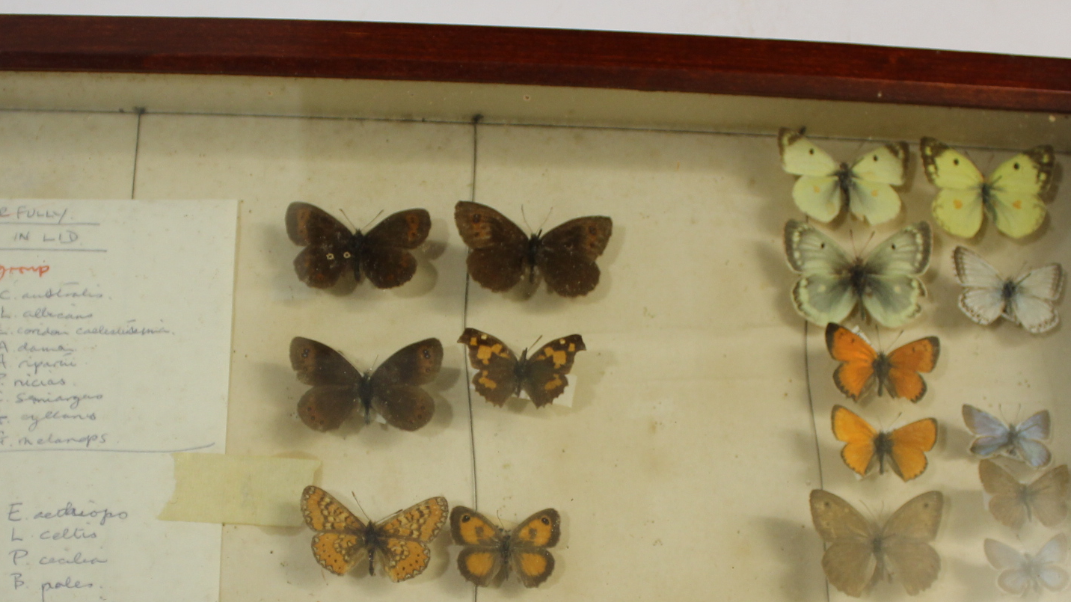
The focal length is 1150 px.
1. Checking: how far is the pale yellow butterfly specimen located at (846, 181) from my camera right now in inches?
16.1
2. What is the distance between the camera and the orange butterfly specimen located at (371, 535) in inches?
14.5
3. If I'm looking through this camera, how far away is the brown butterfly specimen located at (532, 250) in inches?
15.4
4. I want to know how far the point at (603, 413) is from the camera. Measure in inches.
15.3
